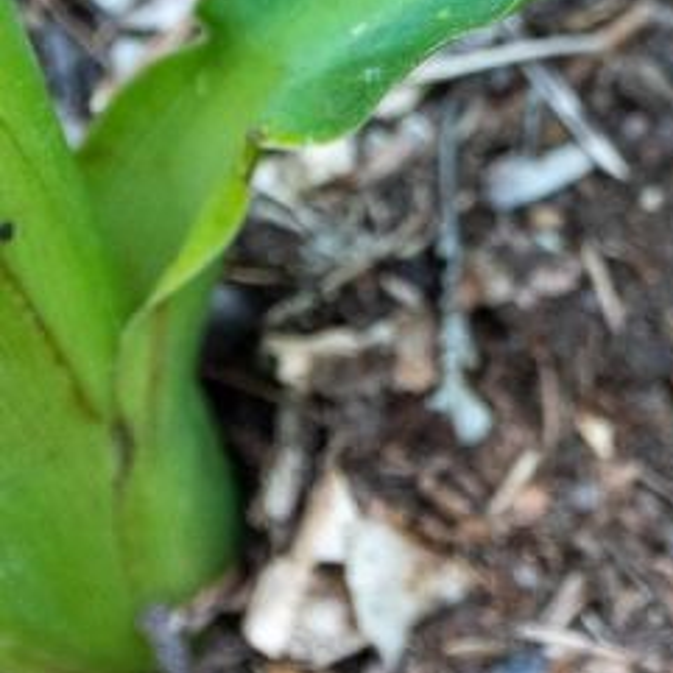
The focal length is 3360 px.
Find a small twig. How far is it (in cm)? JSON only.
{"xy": [450, 314], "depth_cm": 54.2}
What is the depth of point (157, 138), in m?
0.47
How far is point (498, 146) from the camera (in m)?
0.56
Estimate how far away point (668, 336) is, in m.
0.55
